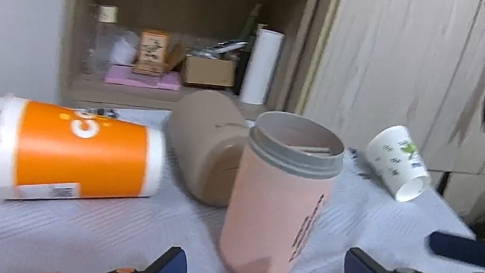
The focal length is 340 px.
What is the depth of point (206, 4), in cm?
85.1
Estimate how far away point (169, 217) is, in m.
0.275
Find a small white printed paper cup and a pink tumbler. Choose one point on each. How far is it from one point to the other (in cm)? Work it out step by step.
Small white printed paper cup: pixel (391, 154), depth ≈ 42.0 cm
Pink tumbler: pixel (292, 158), depth ≈ 18.8 cm
Gap in the image plane ≈ 15.1 cm
Depth gap = 42.0 - 18.8 = 23.2 cm
Straight-line distance = √(gap in the image plane² + depth gap²) = √(15.1² + 23.2²) = 27.7 cm
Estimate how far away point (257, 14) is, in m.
0.874
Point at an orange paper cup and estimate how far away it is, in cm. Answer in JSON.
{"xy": [47, 152], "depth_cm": 21.2}
